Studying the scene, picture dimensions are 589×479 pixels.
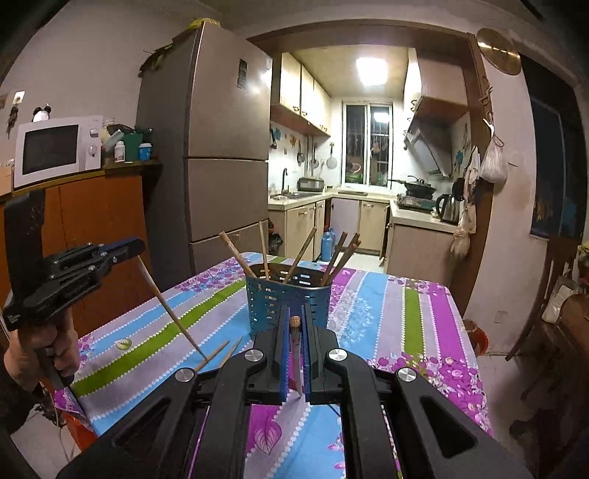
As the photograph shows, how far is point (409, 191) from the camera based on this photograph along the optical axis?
187.1cm

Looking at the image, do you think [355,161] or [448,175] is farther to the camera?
[355,161]

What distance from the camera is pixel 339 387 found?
2.46 inches

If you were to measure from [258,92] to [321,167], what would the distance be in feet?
7.989

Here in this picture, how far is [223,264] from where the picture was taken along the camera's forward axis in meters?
0.770

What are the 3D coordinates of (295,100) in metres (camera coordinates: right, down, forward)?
(0.018, -1.463, 1.853)

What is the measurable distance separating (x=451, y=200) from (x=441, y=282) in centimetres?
59.7

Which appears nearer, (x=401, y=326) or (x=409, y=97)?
(x=401, y=326)

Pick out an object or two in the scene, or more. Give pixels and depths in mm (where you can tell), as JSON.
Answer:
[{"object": "orange cabinet", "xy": [96, 228]}, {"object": "flowered tablecloth", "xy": [387, 313], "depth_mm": 486}, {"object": "tall fridge", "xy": [221, 147], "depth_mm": 890}, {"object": "microwave", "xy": [55, 147]}, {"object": "blue perforated utensil holder", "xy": [287, 300]}]

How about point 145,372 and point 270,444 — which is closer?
point 270,444

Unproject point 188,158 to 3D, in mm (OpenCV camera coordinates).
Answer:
(-408, -361, 766)

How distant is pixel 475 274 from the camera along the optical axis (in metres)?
1.005

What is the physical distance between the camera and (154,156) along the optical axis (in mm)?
857

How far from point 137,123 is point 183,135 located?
56.3cm

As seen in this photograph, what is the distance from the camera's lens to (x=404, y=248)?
141.9cm

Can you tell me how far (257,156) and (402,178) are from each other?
2.575 meters

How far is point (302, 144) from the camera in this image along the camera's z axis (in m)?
3.071

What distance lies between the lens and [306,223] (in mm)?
2153
